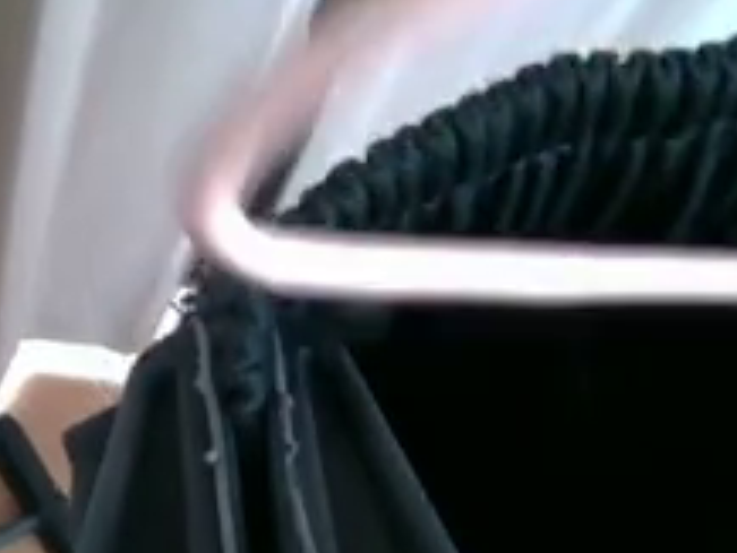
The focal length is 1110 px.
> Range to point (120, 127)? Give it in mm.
roughly 954 millimetres
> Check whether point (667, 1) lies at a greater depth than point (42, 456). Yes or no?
yes
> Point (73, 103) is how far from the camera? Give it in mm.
roughly 929 millimetres
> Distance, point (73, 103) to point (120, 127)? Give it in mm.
roughly 47 millimetres
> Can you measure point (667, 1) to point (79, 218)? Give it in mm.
roughly 782 millimetres
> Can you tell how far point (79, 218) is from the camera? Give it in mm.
roughly 1046 millimetres
